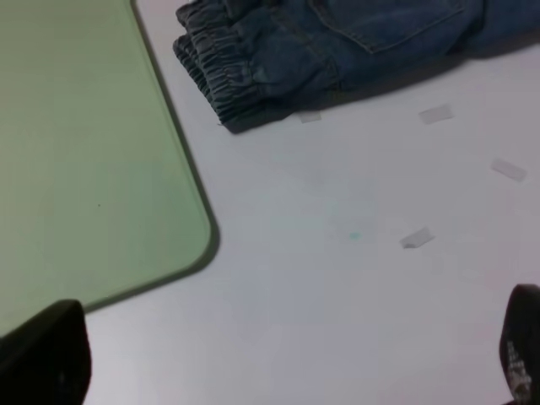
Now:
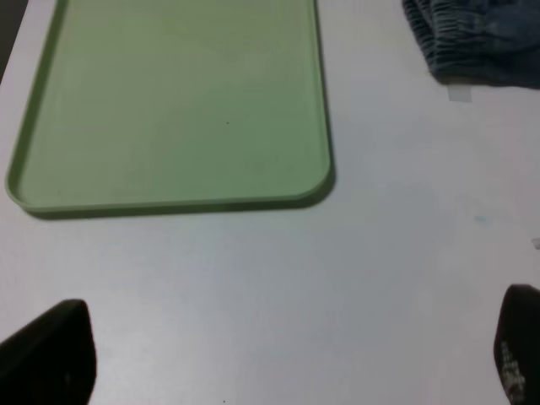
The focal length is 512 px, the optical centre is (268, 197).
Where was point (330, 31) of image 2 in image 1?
[153, 80]
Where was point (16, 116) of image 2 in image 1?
out of view
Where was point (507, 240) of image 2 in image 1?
[365, 269]
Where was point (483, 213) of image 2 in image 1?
[339, 246]
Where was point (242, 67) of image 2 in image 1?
[71, 147]
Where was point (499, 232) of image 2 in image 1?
[357, 262]
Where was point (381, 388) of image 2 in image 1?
out of view
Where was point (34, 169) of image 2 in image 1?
out of view
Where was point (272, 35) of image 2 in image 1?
[93, 101]
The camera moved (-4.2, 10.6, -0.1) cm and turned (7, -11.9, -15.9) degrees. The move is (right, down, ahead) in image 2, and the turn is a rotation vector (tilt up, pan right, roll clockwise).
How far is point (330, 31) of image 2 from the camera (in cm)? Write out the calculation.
Same point in image 1: (153, 80)
Lens distortion: small
With the camera's turn undone = (153, 80) rotated by (-7, 11.9, 15.9) degrees = (288, 134)
Shift in y = 134 - 31 = 103 px
Pixels from centre = 134 - 197 = -63 px
Depth = (focal length * move down - pixels from centre * move ahead) / shift = (512 * 10.6 - (-63) * (-0.1)) / 103 = (5427.2 - 6.3) / 103 = 5420.9 / 103 = 52.6 cm
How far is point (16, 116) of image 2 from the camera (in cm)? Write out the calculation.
Same point in image 1: out of view, so can't triangulate
Depth ~ 48.6 cm
